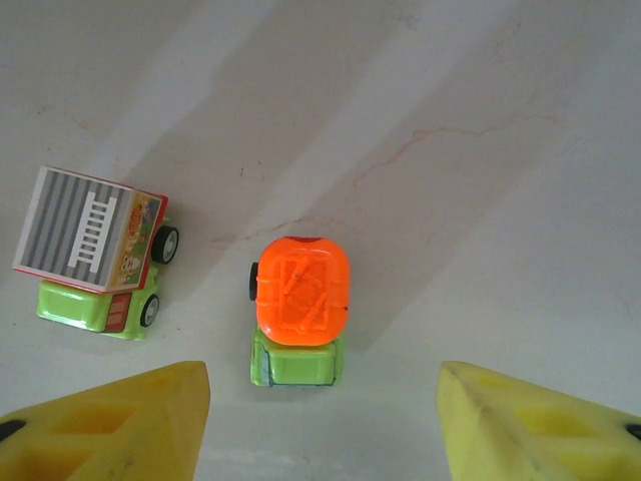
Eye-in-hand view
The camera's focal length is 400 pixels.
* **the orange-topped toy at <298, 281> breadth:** 0.9 in
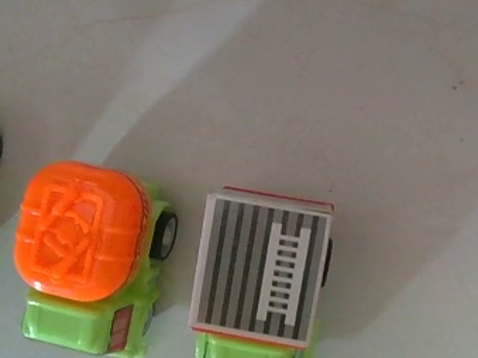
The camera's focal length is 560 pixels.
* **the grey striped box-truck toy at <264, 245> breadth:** 1.0 in
